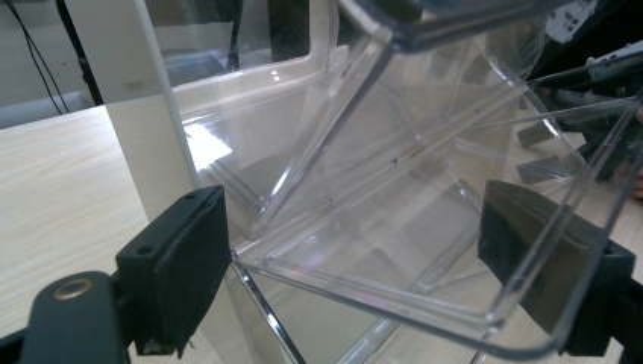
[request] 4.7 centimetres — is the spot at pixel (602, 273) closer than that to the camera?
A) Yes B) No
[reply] B
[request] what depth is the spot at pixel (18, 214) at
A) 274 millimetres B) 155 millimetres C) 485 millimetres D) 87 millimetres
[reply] A
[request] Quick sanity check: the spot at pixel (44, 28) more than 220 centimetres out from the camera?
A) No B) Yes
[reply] A
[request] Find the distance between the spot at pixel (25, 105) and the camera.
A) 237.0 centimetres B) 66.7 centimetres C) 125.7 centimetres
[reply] C
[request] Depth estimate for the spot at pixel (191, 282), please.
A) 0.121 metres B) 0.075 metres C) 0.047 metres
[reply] B
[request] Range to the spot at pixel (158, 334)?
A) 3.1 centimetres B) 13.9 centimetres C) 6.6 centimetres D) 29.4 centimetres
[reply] C
